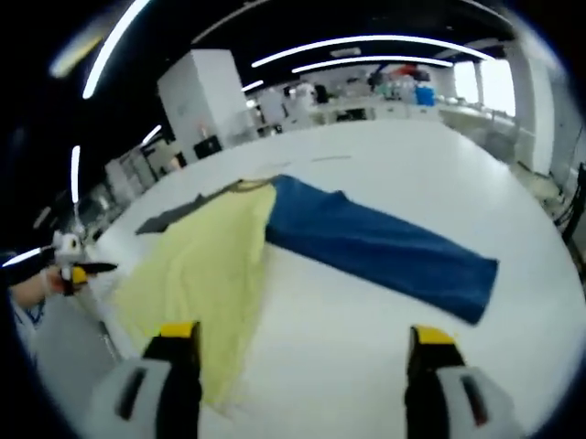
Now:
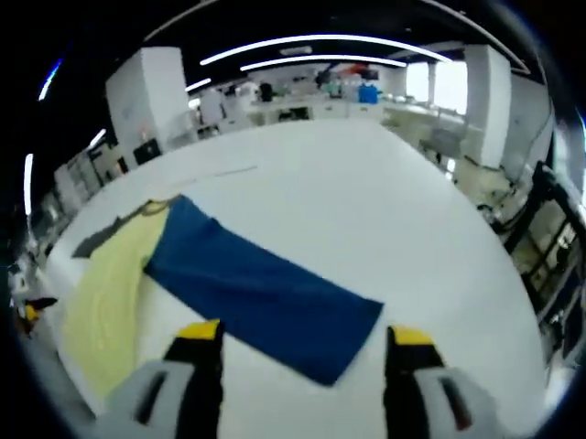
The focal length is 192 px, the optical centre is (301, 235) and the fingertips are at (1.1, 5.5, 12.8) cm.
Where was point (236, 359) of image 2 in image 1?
[386, 303]
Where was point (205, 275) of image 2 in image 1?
[346, 236]
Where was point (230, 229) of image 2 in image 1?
[355, 201]
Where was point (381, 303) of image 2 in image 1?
[495, 261]
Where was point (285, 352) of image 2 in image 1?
[433, 296]
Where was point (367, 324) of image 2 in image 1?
[489, 277]
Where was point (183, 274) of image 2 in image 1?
[319, 237]
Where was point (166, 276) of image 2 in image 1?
[292, 239]
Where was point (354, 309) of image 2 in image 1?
[476, 264]
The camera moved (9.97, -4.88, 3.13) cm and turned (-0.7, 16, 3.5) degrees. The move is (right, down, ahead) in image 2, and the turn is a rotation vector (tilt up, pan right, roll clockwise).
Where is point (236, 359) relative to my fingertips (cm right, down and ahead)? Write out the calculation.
In image 1: (386, 303)
Lens distortion: too large to triangulate
Depth by eye ≈ 13.5 cm
Right of the camera ≈ -5.6 cm
Down from the camera ≈ 10.8 cm
Offset = (right, down, depth) − fingertips = (-5.6, 10.8, 13.5) − (1.1, 5.5, 12.8) = (-6.7, 5.3, 0.7) cm
Between the fingers? no
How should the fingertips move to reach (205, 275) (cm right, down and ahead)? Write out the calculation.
In image 1: (346, 236)
Lens distortion: too large to triangulate
Depth by eye ≈ 20.0 cm
Right of the camera ≈ -11.1 cm
Down from the camera ≈ 4.6 cm
Offset = (right, down, depth) − fingertips = (-11.1, 4.6, 20.0) − (1.1, 5.5, 12.8) = (-12.2, -0.9, 7.2) cm
Between the fingers? no
